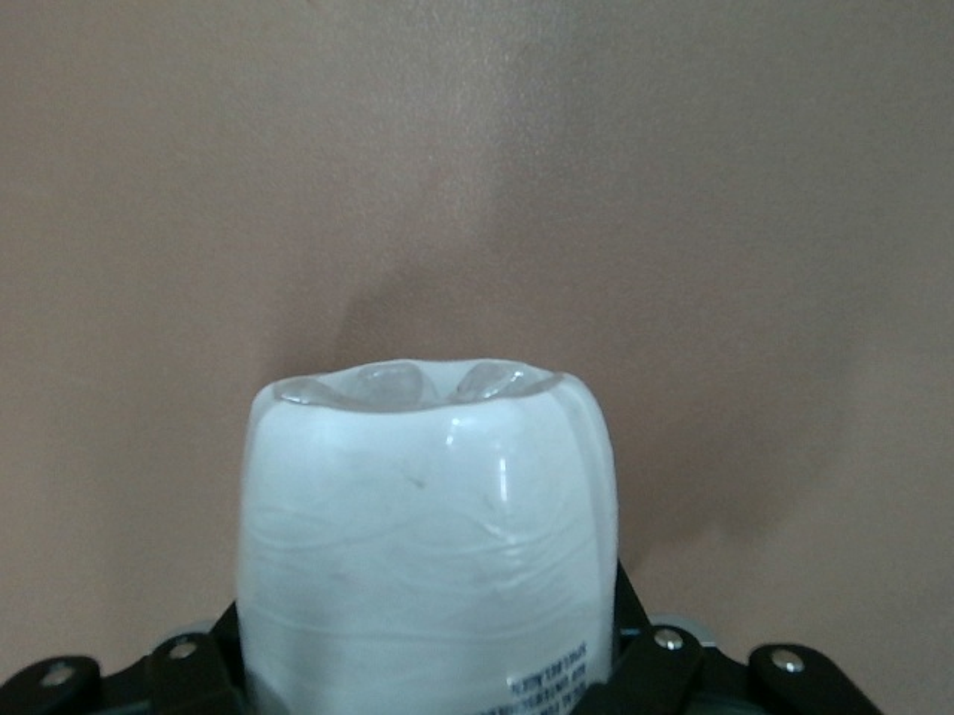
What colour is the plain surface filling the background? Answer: Brownish beige
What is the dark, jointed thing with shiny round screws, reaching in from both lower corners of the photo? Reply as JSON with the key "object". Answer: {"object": "gripper"}
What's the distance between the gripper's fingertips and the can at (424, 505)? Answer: 5.8cm
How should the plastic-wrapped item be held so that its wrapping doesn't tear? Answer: Gently, with light even pressure
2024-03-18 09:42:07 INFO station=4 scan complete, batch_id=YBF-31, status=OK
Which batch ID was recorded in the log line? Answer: YBF-31
